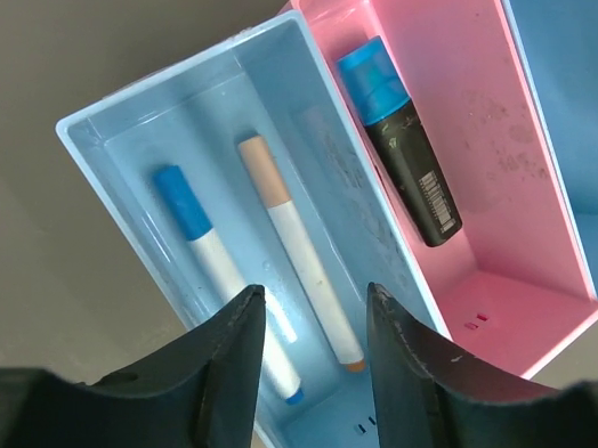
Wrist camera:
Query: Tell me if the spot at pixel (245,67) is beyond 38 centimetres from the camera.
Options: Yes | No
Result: No
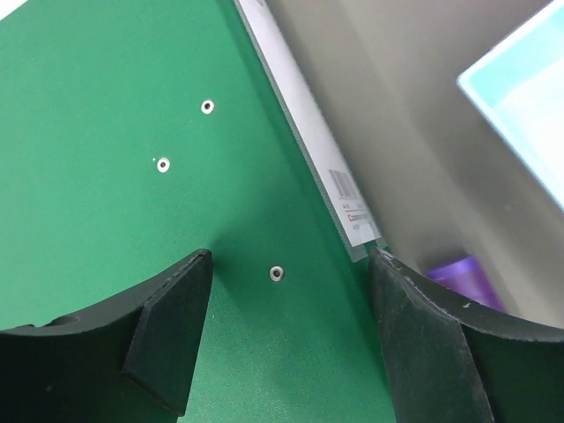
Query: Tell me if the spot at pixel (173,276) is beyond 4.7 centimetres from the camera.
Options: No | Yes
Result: Yes
